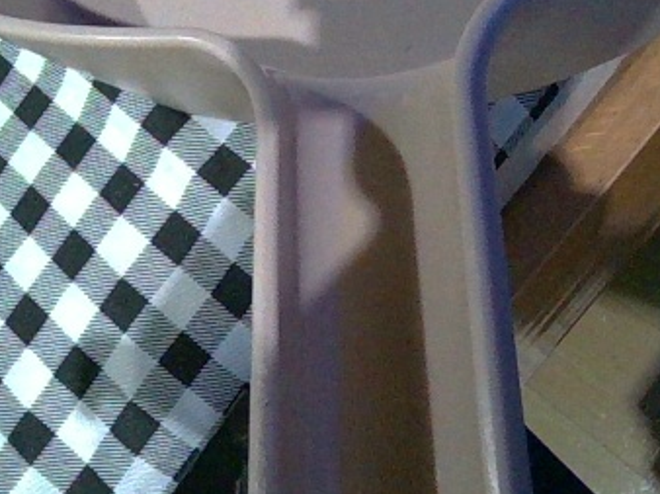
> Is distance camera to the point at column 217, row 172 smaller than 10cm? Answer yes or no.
no
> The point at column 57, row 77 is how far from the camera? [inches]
roughly 8.1in
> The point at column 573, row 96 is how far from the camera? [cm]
roughly 19.5cm
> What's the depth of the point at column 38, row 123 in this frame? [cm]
roughly 20.5cm
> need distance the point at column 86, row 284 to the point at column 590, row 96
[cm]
roughly 13.3cm
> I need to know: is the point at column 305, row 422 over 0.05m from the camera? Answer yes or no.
yes
